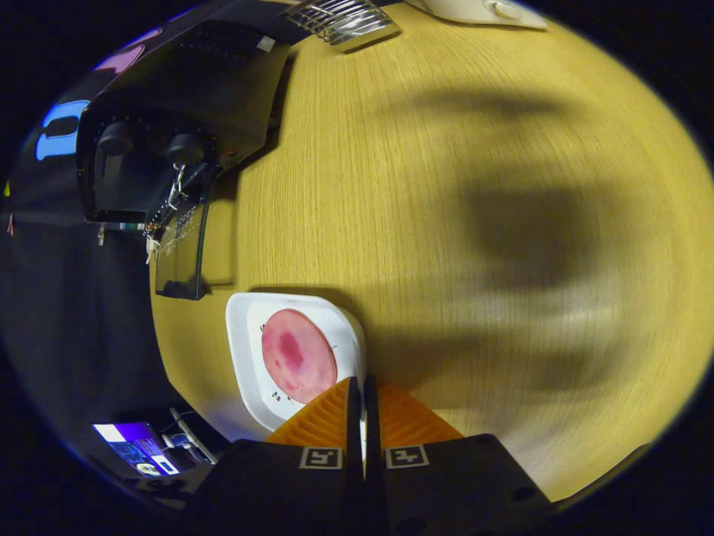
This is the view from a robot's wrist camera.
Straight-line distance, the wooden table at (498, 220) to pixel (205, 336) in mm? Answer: 371 millimeters
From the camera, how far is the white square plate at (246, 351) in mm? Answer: 209 millimeters
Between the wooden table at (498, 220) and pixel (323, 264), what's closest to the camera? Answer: the wooden table at (498, 220)
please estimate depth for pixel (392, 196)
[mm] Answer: 140 millimeters
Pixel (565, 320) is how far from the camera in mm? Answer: 91 millimeters
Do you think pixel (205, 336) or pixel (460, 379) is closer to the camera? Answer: pixel (460, 379)
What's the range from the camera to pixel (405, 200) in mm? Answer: 137 millimeters
